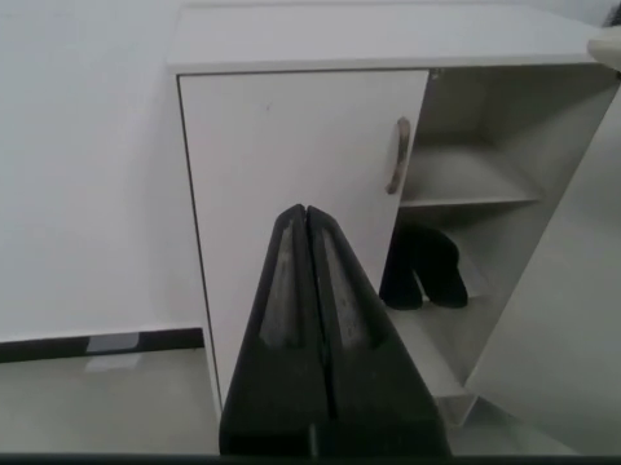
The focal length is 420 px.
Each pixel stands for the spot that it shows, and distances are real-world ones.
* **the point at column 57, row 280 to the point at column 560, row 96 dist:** 851 mm
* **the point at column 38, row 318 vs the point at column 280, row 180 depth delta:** 363 mm
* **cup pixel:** Can't see any cup
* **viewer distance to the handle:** 444 mm
